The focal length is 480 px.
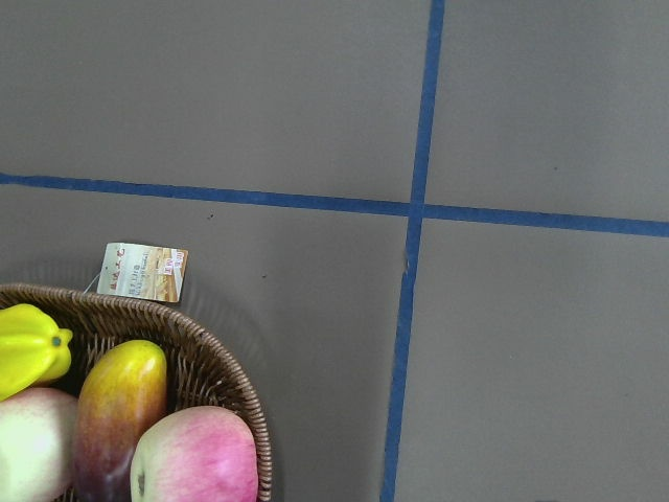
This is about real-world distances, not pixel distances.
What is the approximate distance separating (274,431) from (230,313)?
0.309 feet

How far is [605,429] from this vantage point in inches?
12.63

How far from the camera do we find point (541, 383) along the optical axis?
0.329 meters

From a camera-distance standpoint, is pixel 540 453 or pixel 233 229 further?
pixel 233 229

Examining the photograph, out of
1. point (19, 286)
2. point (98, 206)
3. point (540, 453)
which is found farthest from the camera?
point (98, 206)

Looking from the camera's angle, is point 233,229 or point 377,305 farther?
point 233,229

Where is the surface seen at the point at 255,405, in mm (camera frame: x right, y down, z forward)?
(-53, 103, 320)

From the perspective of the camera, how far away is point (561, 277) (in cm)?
33.0

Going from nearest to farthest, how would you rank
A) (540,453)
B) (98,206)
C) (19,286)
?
1. (540,453)
2. (19,286)
3. (98,206)

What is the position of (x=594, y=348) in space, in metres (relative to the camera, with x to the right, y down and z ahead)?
(0.174, 0.067, 0.324)

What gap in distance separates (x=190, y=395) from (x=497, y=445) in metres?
0.223

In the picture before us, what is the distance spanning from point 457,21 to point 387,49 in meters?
0.054

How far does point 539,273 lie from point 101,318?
0.319 metres

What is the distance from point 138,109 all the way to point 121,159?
43 mm

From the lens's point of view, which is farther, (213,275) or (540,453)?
(213,275)

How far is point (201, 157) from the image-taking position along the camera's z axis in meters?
0.384

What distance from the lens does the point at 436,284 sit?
13.60 inches

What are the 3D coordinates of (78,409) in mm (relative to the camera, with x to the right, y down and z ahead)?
(-171, 107, 321)

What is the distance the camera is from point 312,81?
37.0 cm

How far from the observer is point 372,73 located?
36.2 cm

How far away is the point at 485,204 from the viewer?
0.342 meters

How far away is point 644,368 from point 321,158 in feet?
0.869

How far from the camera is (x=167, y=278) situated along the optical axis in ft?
1.235
